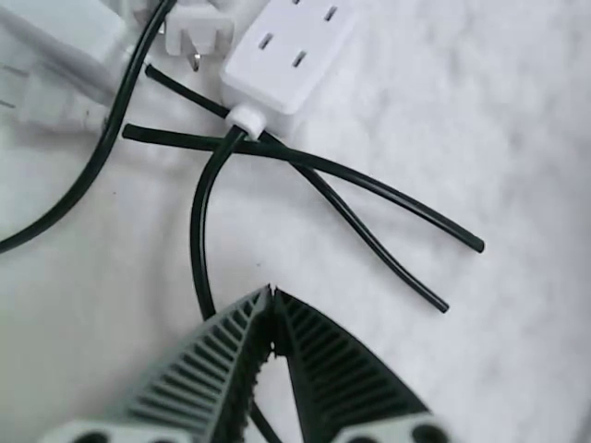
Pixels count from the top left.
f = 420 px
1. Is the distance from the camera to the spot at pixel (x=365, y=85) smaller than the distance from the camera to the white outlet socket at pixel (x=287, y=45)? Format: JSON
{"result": false}
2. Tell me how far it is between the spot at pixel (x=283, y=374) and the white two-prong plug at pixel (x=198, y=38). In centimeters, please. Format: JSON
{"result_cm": 11.8}
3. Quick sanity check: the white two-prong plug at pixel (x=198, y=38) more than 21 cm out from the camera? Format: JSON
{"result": false}
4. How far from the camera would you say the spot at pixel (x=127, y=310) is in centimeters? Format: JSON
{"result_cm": 14.2}
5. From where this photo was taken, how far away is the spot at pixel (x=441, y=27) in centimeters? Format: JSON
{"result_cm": 15.9}
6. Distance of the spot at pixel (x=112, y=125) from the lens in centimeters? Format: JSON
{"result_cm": 14.3}
